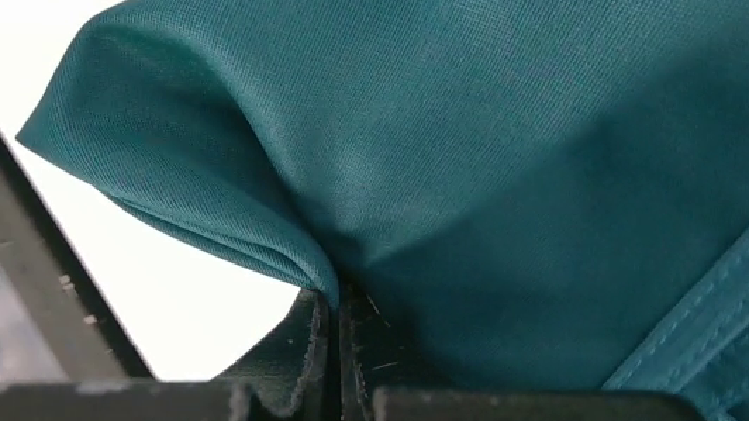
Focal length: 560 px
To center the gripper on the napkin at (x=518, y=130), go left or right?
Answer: Confirmed: right.
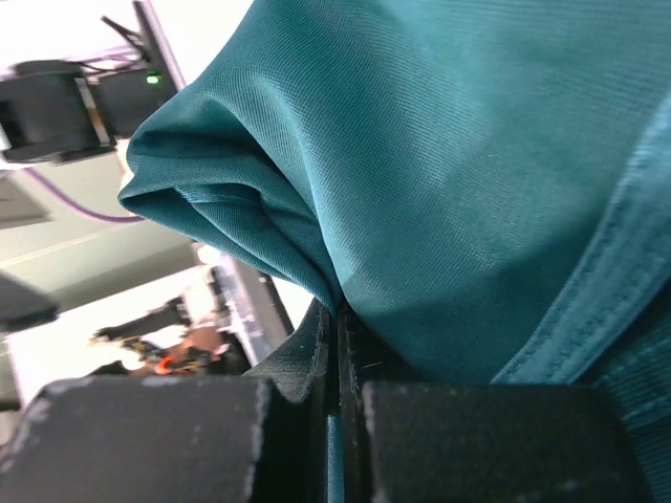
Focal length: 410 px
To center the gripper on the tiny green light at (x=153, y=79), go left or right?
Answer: Confirmed: left.
